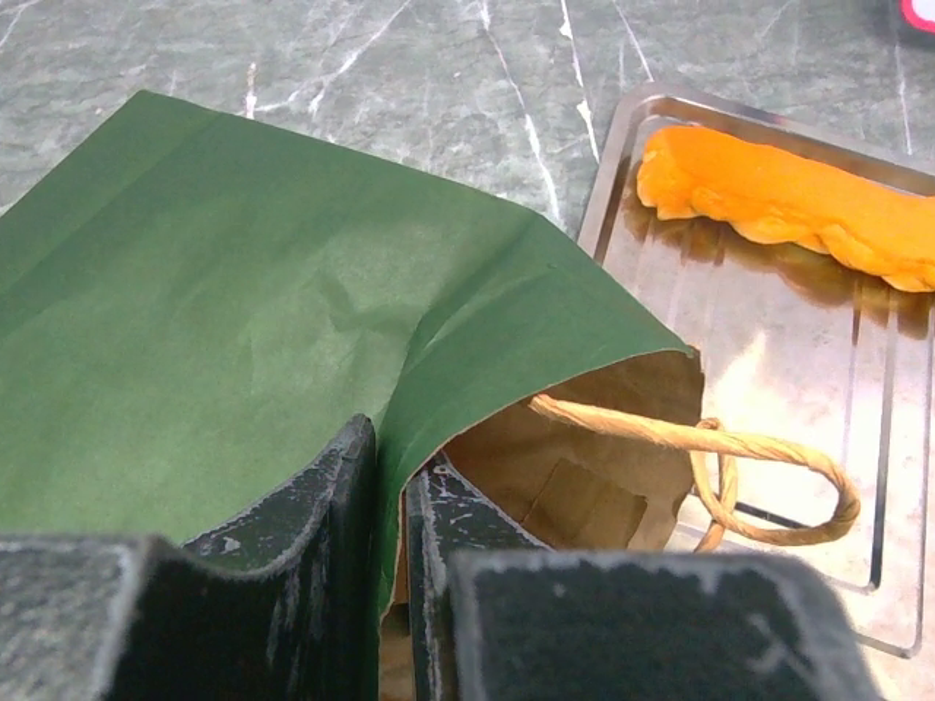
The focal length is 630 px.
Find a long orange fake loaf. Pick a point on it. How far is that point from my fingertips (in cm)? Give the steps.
Where the fingertips would meet: pixel (388, 428), depth ≈ 14.9 cm
Long orange fake loaf: pixel (921, 241), depth ≈ 35.4 cm
Forward = object depth - fingertip depth = 35.4 - 14.9 = 20.5 cm
Right of the fingertips ≈ 29.3 cm
Down from the fingertips ≈ -8.1 cm
Total distance = √(forward² + right² + down²) = √(20.5² + 29.3² + (-8.1)²) = 36.7 cm
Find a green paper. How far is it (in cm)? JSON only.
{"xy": [237, 285], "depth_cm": 27.3}
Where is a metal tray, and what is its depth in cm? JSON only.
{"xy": [856, 368], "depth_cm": 35.9}
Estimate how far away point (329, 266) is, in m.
0.270
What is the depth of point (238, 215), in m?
0.290
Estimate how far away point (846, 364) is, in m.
0.360
